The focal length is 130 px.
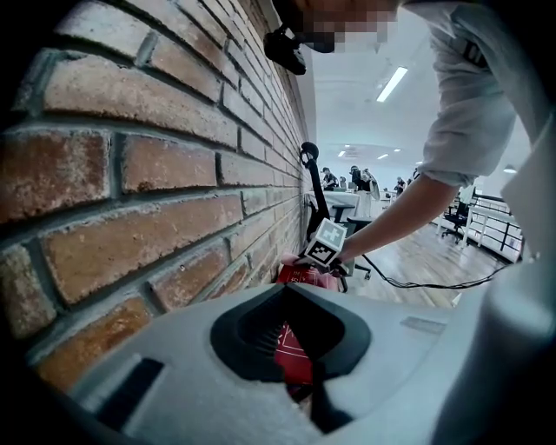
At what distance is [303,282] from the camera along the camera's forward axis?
394mm

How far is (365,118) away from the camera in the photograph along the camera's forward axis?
2.585 m

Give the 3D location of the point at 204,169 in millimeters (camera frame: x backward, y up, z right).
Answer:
(-140, 64, -94)

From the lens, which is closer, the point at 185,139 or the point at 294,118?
the point at 185,139

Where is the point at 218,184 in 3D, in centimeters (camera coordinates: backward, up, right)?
(-16.7, 5.2, -8.8)

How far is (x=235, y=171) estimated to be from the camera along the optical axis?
0.204 m

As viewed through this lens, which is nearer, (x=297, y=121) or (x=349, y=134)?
(x=297, y=121)

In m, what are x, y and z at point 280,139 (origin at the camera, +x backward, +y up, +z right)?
(-0.439, 0.308, -0.007)

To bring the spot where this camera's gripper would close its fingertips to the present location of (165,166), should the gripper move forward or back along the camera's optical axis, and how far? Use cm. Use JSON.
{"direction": "back", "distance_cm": 1.9}

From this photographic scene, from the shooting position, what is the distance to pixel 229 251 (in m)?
0.200

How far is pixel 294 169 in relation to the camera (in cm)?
74.4

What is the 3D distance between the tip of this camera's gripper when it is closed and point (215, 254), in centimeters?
11.6

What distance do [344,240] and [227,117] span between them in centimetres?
35.0

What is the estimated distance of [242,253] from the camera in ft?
0.783

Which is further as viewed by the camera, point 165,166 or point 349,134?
point 349,134

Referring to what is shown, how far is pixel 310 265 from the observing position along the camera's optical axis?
360 millimetres

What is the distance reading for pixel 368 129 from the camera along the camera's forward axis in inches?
109.74

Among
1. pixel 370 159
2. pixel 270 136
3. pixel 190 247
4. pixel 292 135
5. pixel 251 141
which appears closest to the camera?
pixel 190 247

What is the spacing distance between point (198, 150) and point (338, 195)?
1.470 m

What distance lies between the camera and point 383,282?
108.8 cm

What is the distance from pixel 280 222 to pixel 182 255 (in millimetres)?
387

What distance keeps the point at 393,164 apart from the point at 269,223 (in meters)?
5.407

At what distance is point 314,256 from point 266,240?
138mm

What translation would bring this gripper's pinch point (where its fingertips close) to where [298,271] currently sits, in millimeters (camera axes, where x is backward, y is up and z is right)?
(-330, -119, 49)

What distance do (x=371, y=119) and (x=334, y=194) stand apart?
3219mm

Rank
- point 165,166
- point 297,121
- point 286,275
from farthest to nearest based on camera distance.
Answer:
point 297,121 > point 286,275 > point 165,166

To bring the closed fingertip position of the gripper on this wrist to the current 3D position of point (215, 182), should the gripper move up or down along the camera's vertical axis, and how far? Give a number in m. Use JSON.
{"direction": "up", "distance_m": 0.107}
